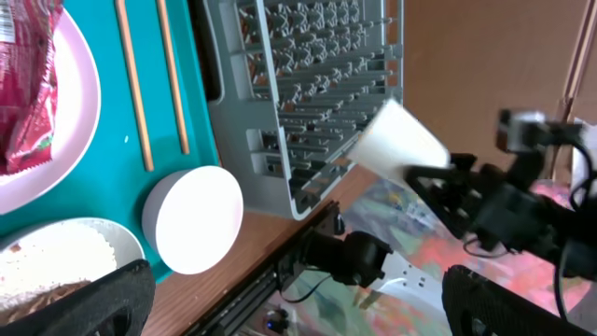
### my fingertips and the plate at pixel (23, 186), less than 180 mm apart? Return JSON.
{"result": false}

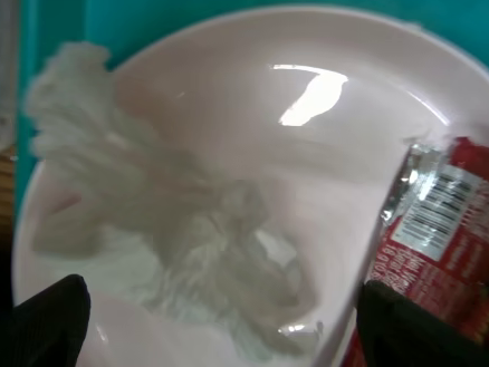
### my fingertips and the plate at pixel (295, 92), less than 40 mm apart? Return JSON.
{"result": false}

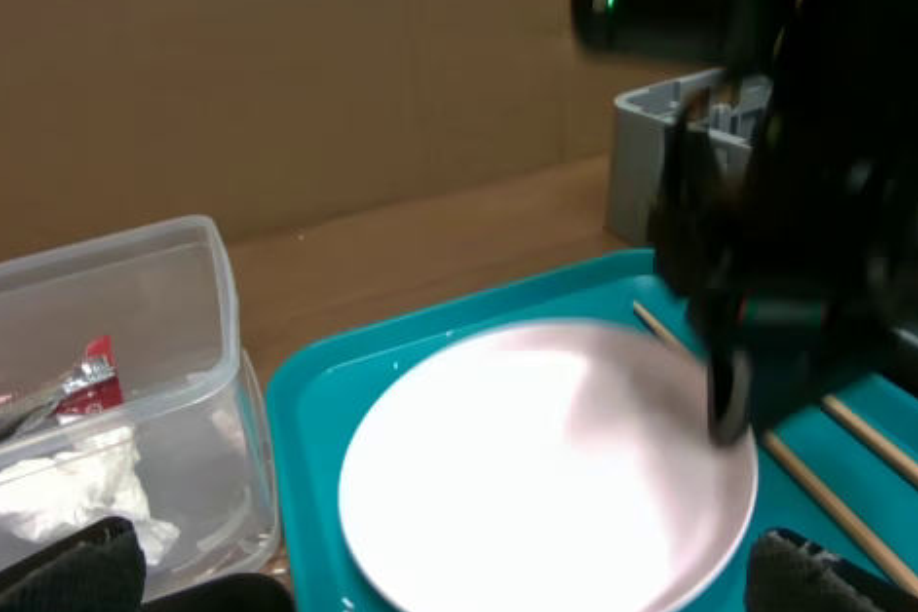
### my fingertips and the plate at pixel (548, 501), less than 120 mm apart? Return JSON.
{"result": false}

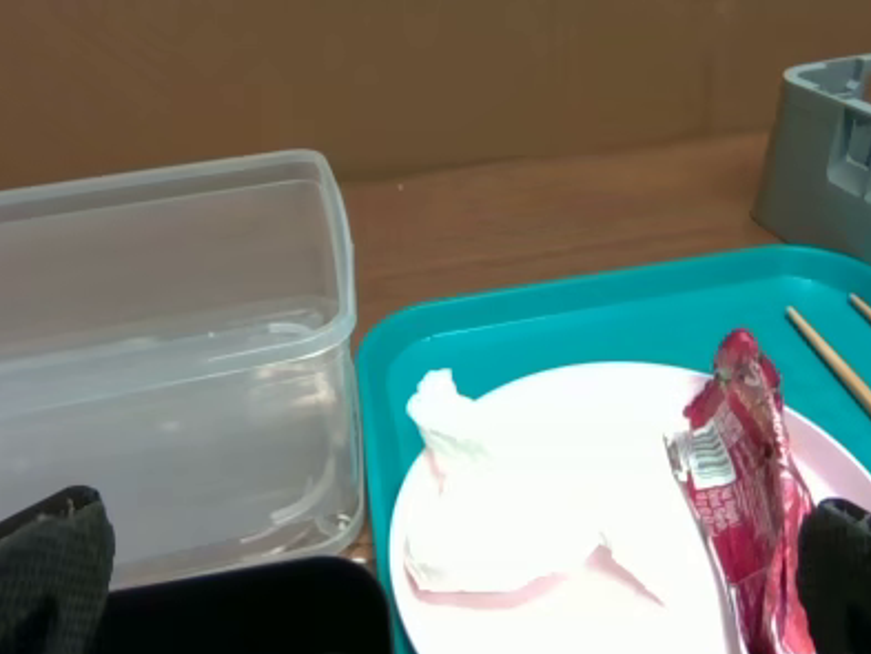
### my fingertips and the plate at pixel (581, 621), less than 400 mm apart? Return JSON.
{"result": true}

